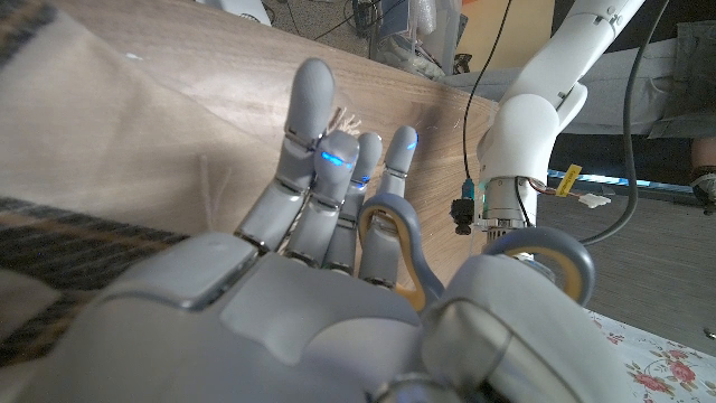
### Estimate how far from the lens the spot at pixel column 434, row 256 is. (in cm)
49.4 centimeters

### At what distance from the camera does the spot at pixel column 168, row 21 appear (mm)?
144 millimeters

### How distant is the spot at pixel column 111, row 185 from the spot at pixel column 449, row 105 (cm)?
42.9 centimeters

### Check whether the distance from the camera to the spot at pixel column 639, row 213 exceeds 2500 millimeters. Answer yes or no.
no

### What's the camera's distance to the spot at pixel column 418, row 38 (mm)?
1398 millimeters

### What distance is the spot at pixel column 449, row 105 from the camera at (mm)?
421 millimeters

